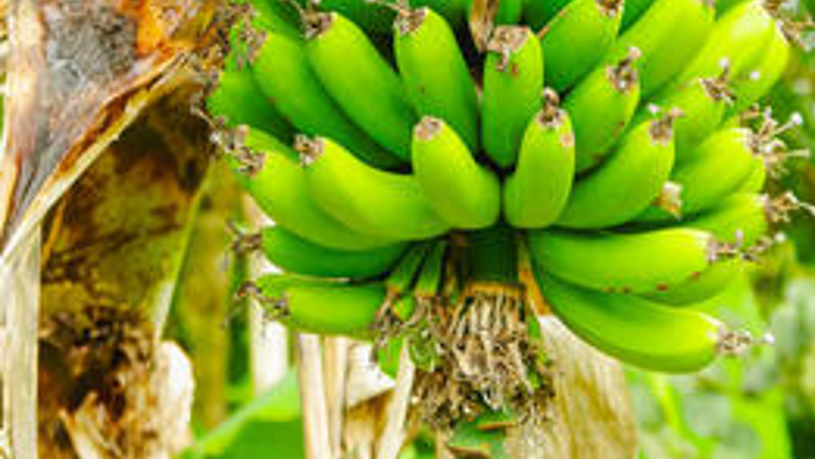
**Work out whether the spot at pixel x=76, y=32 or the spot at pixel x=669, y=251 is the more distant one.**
spot at pixel x=76, y=32

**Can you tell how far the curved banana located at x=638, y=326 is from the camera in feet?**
4.5

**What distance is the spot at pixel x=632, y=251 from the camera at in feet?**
4.3

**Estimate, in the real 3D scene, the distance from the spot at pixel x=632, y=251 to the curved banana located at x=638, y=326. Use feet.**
0.2

